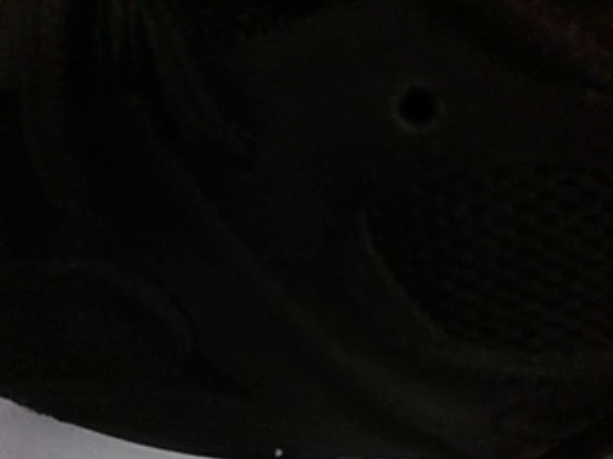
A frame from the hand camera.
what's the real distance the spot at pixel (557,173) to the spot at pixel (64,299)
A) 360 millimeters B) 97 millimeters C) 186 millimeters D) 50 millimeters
D
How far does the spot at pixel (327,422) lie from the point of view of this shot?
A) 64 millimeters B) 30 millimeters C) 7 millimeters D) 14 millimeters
A
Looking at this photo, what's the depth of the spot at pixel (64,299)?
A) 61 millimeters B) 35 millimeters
A
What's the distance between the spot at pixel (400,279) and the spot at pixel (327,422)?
23 millimeters
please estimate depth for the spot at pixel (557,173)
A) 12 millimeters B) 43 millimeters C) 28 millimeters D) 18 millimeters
B
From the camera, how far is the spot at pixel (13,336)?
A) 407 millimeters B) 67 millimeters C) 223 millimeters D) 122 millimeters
B
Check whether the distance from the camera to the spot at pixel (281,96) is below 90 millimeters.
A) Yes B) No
A
